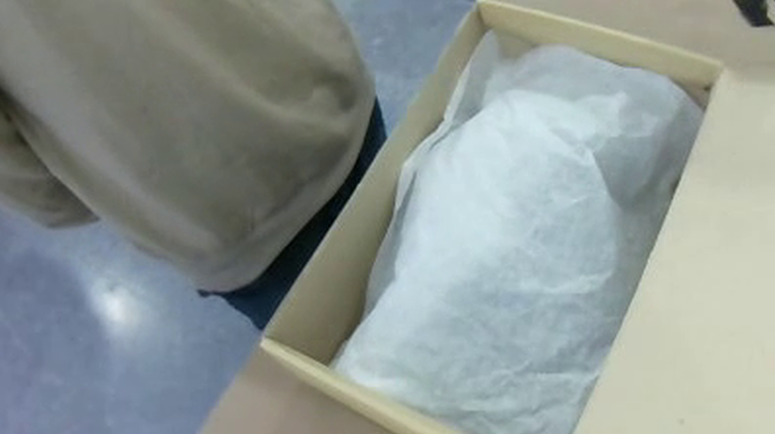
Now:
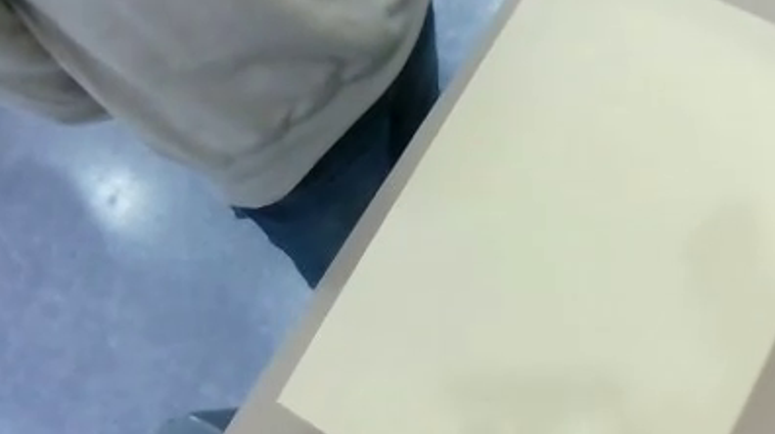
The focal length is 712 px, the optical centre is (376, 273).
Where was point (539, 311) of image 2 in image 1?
[459, 259]
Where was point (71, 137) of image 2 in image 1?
[68, 235]
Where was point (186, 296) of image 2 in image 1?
[181, 376]
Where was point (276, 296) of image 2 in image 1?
hidden
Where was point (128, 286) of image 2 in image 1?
[125, 368]
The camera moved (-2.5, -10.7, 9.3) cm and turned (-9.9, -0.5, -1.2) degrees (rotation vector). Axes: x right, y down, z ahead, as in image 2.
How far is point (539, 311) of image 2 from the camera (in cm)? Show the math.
Match in image 1: (459, 259)
Lens distortion: small
With the camera's turn undone = (459, 259) rotated by (9.9, 0.5, 1.2) degrees = (468, 136)
Parallax in y = 136 - 311 = -175 px
Pixels from centre = 136 - 273 = -137 px
Depth = (focal length * move down - pixels from centre * move ahead) / parallax = (712 * (-10.7) - (-137) * 9.3) / (-175) = (-7618.4 - (-1274.1)) / (-175) = -6344.3 / (-175) = 36.3 cm
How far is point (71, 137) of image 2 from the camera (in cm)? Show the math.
Match in image 1: (68, 235)
Lens distortion: too large to triangulate
Depth ≈ 190.9 cm
